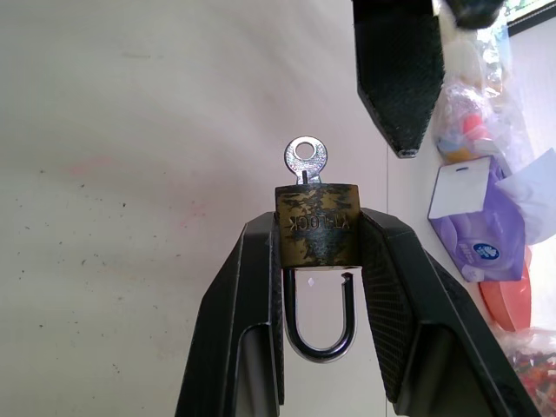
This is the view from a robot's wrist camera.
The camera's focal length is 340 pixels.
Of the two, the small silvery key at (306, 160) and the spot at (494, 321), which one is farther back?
The spot at (494, 321)

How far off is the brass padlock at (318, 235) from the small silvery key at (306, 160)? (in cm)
2.9 cm

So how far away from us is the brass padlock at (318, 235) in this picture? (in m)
0.093 m

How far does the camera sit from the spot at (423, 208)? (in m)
0.351 m

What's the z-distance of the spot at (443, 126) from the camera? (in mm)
386 mm

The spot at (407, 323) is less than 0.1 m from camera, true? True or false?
True

